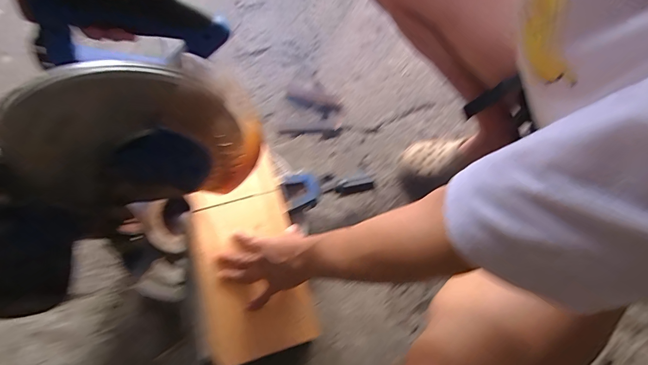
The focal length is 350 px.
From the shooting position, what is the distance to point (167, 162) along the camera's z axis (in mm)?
427

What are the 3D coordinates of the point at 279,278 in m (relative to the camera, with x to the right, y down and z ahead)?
(-0.062, 0.134, 0.486)

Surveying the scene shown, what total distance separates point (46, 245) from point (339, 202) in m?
0.478

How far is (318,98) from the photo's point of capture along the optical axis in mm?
856

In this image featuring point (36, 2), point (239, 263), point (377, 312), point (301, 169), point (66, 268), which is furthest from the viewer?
point (301, 169)

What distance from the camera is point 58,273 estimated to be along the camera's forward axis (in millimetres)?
436

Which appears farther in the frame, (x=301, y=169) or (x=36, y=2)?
(x=301, y=169)

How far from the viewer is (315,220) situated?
70.3cm

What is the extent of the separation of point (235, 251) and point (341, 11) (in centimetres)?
79.5

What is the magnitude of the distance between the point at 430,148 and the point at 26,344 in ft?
2.701

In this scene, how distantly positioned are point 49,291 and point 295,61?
28.31 inches

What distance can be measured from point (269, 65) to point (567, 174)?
2.761 ft

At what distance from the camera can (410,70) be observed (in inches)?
35.32

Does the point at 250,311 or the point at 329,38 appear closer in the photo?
the point at 250,311

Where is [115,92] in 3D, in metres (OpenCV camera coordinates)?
(-0.201, -0.086, 0.334)

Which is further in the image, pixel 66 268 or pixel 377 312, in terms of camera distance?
pixel 377 312

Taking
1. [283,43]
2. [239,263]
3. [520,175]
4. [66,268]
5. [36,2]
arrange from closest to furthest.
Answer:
1. [520,175]
2. [36,2]
3. [66,268]
4. [239,263]
5. [283,43]

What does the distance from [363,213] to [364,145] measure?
164mm

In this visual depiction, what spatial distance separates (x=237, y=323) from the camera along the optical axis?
50.4cm

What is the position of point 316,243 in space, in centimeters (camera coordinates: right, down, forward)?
(-0.9, 7.2, 41.3)

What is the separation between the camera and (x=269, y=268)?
0.488 meters

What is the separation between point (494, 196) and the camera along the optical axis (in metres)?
0.202

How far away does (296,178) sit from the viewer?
659 mm
